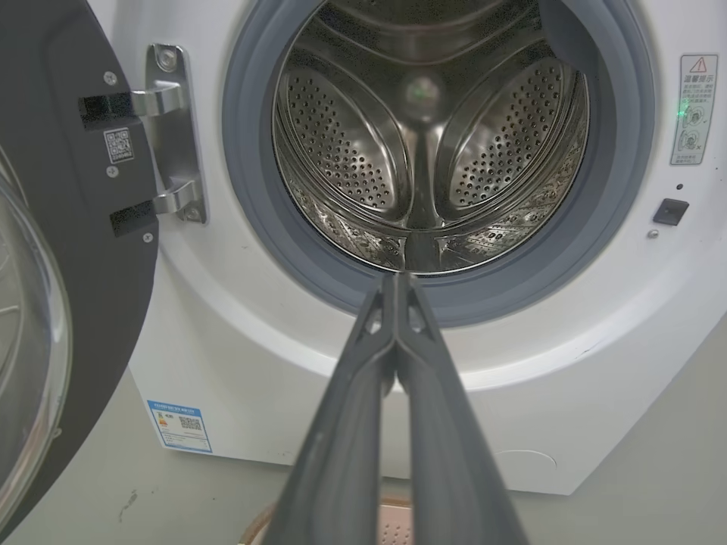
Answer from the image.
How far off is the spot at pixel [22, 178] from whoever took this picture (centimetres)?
About 21.7 centimetres
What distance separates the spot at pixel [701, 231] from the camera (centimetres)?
About 28.4 centimetres
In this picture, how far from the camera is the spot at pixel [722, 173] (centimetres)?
About 26.0 centimetres
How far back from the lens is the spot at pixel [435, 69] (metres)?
About 0.587 metres
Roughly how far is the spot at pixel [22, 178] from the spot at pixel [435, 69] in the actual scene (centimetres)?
About 55.4 centimetres
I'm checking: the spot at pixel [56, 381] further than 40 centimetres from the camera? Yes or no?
No
